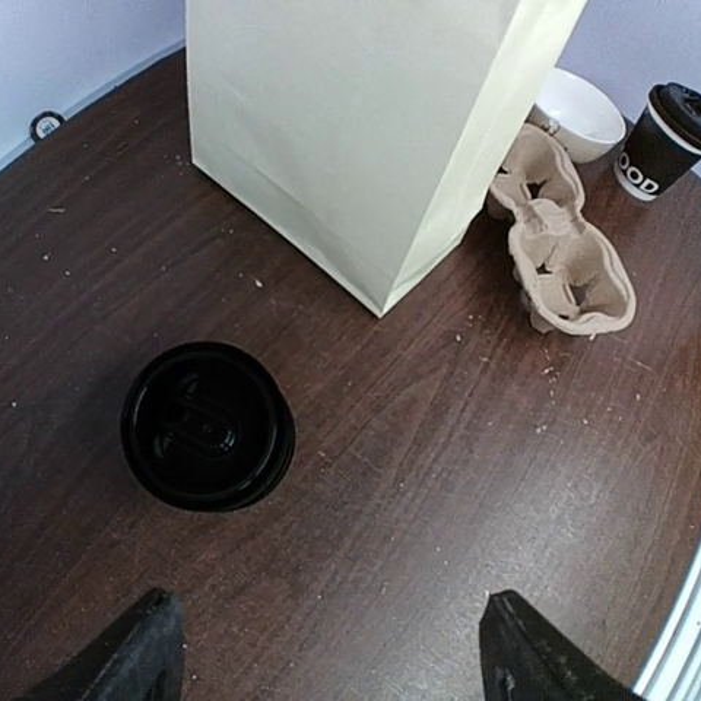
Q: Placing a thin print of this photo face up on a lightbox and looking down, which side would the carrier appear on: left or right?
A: Right
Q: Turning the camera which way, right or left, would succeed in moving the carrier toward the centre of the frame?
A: Right
